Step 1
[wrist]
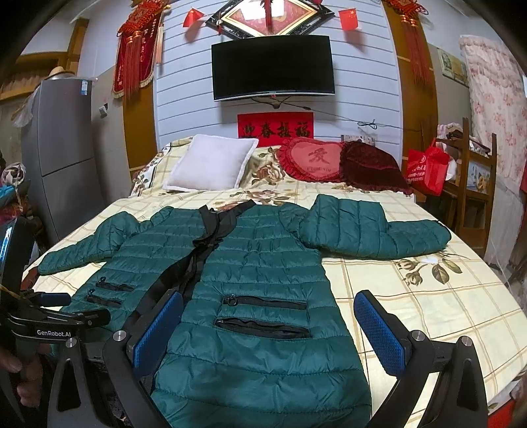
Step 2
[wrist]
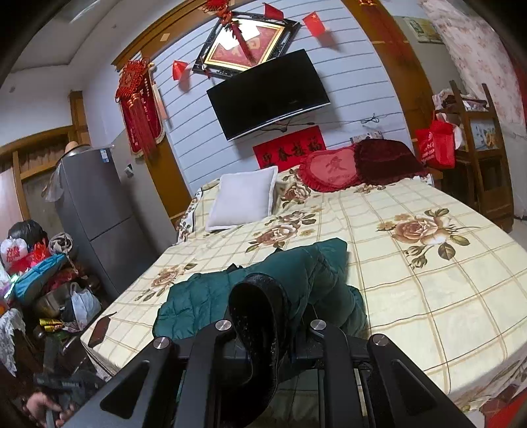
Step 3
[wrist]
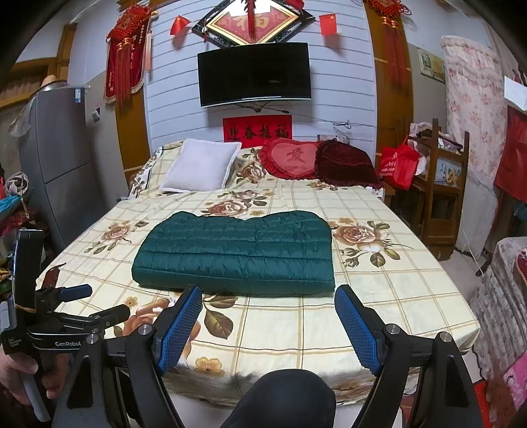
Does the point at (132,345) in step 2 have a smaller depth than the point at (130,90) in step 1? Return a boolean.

true

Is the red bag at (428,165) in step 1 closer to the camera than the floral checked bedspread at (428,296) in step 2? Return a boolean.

false

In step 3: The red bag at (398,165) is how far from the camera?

104.3 cm

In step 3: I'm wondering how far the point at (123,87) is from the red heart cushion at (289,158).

148.4 cm

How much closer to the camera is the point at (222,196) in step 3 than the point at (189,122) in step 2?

39.9 cm

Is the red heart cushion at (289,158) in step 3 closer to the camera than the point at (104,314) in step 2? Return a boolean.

false

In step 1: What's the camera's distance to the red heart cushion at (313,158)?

110.8 cm

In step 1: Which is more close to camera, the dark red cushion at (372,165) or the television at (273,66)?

the television

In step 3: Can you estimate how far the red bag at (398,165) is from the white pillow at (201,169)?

121.6 cm

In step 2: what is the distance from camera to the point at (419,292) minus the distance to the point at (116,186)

-110.8 cm

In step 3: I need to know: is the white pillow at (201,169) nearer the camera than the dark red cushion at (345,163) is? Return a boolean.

true

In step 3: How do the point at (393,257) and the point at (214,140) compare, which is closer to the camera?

the point at (393,257)

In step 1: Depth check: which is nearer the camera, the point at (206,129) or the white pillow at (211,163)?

the white pillow at (211,163)

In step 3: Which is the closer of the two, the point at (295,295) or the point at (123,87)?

the point at (295,295)

